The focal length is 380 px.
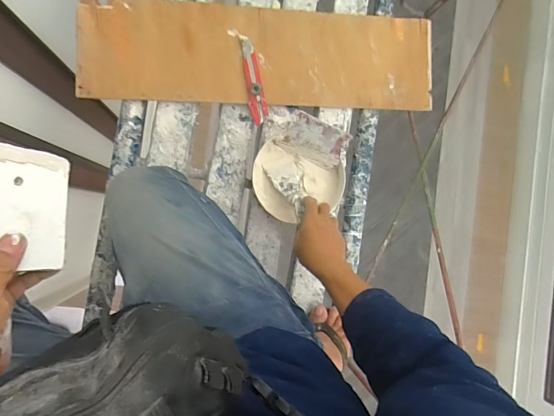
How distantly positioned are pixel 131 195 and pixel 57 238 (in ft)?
0.584

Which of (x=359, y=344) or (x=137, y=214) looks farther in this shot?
(x=137, y=214)

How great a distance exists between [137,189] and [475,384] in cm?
47.3

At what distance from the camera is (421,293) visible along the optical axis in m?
2.481

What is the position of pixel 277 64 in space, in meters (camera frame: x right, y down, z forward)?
(0.001, -0.279, 0.729)

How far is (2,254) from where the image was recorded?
1.069 feet

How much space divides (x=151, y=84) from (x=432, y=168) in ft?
7.131

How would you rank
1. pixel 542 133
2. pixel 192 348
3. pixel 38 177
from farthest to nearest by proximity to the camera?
pixel 542 133 → pixel 38 177 → pixel 192 348

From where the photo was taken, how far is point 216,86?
709mm

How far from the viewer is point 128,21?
2.242 feet

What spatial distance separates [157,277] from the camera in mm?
483

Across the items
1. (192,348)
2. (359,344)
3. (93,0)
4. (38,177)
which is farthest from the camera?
(93,0)

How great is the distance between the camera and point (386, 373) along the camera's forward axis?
36.9 cm

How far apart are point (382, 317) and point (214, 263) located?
21.4 centimetres

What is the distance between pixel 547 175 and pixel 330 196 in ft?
7.356

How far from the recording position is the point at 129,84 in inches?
26.93

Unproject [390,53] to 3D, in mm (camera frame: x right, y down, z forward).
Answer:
(232, -314, 765)

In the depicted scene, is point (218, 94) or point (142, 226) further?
point (218, 94)

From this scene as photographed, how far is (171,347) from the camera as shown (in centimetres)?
19.1

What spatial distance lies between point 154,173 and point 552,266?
2.458 m

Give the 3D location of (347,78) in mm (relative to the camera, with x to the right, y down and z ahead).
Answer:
(142, -259, 754)

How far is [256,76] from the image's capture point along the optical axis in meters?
0.715

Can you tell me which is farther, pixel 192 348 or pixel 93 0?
pixel 93 0
